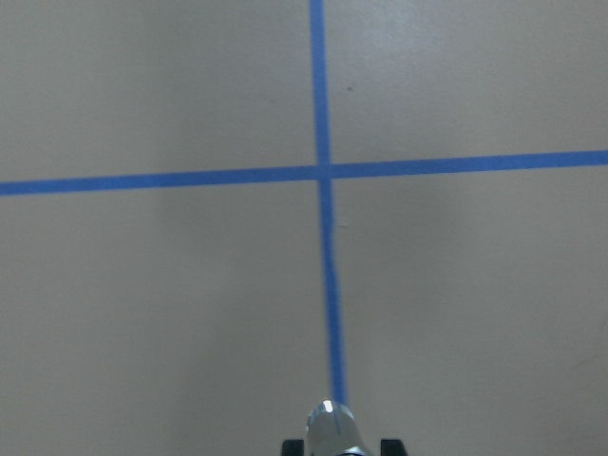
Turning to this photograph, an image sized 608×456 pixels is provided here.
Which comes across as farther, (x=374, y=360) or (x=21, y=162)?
(x=21, y=162)

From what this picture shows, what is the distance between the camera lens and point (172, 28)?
1.018ft

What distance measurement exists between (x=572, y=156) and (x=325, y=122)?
0.16 m

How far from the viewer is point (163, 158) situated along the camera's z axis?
12.13 inches

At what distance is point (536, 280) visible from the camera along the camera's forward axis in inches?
11.31

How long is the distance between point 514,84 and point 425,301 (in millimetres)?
157

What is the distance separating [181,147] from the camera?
1.008 feet

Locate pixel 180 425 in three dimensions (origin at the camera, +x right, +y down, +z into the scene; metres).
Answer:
(-0.085, 0.137, 0.301)

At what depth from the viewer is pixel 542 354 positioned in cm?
28.6

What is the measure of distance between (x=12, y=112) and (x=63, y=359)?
18.2cm

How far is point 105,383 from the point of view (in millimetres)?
305

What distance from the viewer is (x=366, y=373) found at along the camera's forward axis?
29.4 centimetres

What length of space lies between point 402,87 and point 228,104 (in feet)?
0.39

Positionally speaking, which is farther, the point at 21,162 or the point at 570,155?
the point at 21,162

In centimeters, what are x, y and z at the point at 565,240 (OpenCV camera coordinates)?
(17.1, 0.9, 28.7)

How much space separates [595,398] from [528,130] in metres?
0.18

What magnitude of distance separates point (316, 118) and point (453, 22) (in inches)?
4.41

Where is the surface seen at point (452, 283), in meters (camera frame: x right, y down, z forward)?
(0.099, 0.038, 0.291)

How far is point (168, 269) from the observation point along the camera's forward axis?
30.5cm

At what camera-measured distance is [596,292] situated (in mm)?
285

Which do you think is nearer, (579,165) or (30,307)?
(579,165)
